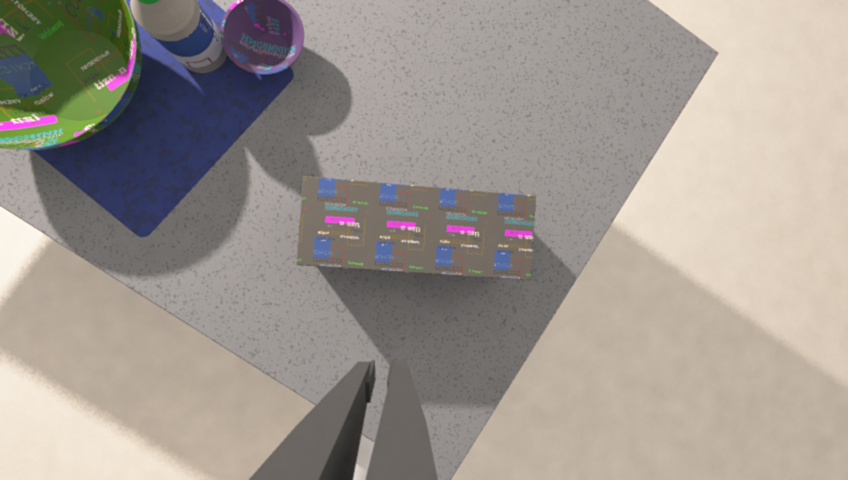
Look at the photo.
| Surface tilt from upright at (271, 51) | 90° |
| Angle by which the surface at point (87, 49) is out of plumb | 90° |
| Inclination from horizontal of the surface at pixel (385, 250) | 0° |
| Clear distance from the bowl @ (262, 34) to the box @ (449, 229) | 0.132 m |
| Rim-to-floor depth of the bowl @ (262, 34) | 0.036 m |
